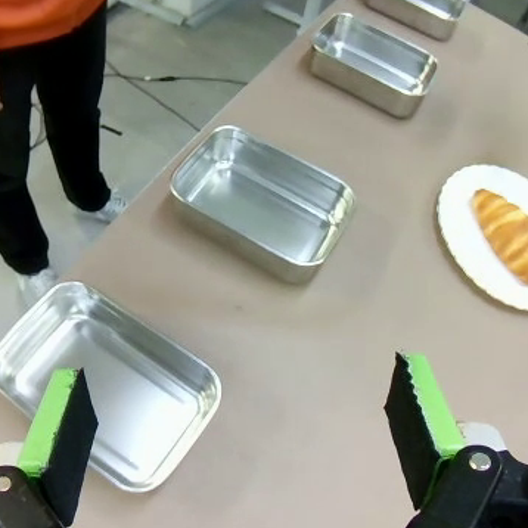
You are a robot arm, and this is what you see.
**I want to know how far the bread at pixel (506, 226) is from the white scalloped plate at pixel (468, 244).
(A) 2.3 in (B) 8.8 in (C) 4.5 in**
A

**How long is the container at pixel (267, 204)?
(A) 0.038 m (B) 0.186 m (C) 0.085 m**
B

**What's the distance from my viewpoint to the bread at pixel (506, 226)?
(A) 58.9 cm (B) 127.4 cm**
A

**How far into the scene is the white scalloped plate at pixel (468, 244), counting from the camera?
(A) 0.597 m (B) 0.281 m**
A

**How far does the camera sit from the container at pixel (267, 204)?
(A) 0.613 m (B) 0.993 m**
A

